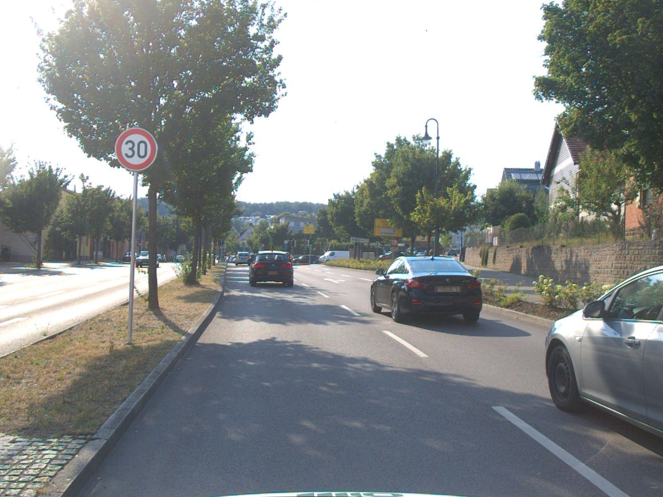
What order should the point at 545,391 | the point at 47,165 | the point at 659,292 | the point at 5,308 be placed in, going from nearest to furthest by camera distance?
the point at 659,292, the point at 545,391, the point at 5,308, the point at 47,165

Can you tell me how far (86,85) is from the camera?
1243 centimetres

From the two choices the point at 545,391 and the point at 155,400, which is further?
the point at 545,391

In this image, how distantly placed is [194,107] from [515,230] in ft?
154

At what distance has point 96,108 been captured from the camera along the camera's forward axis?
12715mm

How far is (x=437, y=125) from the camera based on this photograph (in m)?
29.9

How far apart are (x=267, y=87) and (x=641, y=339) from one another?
34.2 feet

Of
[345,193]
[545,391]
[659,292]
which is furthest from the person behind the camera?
[345,193]

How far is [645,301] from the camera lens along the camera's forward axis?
5556 mm

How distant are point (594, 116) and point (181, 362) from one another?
8.19 meters

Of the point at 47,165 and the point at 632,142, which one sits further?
the point at 47,165

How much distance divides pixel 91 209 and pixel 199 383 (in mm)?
58530

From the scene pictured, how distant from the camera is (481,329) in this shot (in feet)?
43.6

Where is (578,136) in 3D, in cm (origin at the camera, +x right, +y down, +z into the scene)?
(460, -198, 1259)

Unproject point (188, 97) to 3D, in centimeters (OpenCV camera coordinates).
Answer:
(-284, -287, 1325)

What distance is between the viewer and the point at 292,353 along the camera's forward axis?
9872 millimetres

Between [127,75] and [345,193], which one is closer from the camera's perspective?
[127,75]

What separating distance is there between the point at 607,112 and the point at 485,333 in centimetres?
440

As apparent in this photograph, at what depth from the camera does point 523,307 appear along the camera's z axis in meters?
16.2

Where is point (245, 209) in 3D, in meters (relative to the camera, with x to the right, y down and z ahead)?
(-7.67, -3.26, 59.10)

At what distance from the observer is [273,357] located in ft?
30.8

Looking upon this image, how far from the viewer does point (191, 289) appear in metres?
22.3

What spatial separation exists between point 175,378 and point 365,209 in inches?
1553
